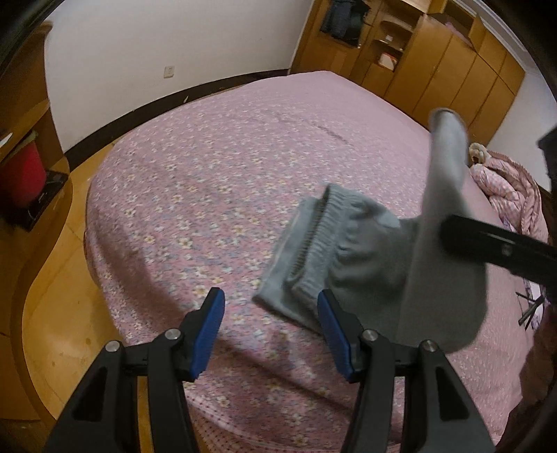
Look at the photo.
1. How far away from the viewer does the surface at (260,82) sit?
About 51.5 centimetres
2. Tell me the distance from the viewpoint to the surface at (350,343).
About 7.2 centimetres
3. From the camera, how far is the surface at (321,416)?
About 12.5 centimetres
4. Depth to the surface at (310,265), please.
About 18.5 centimetres
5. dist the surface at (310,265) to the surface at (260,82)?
About 59.1 centimetres
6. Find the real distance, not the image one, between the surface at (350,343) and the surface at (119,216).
About 23.1 centimetres
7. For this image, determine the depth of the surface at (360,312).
About 17.9 centimetres
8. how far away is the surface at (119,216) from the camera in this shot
About 18.3 centimetres
